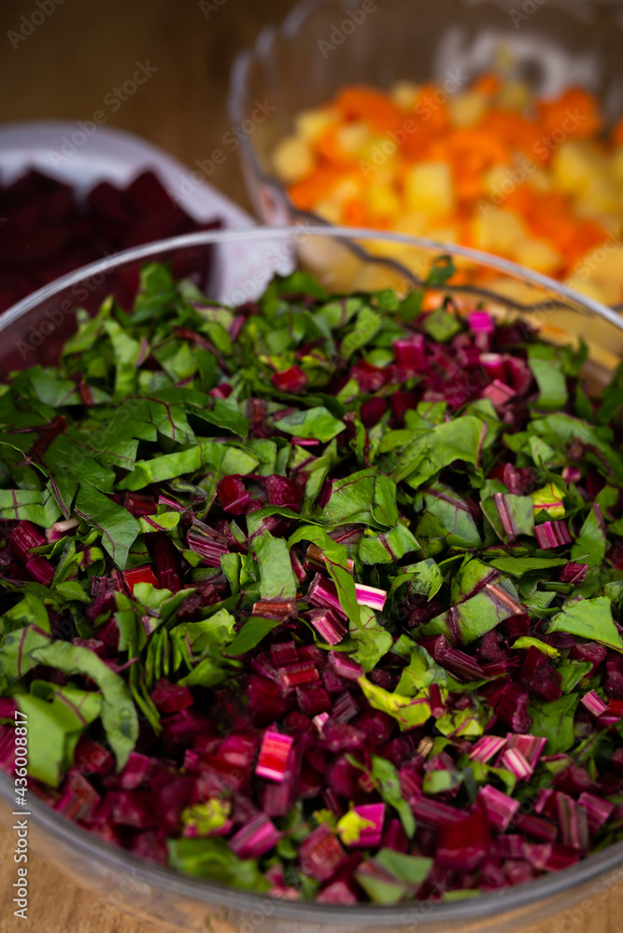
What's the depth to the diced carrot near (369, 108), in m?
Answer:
0.442 m
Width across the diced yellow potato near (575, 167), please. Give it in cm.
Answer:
1.7 cm
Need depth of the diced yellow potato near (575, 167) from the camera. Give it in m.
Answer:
0.435 m
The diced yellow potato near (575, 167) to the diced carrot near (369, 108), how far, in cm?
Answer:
7.5 cm
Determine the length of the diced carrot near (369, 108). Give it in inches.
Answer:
1.0 in
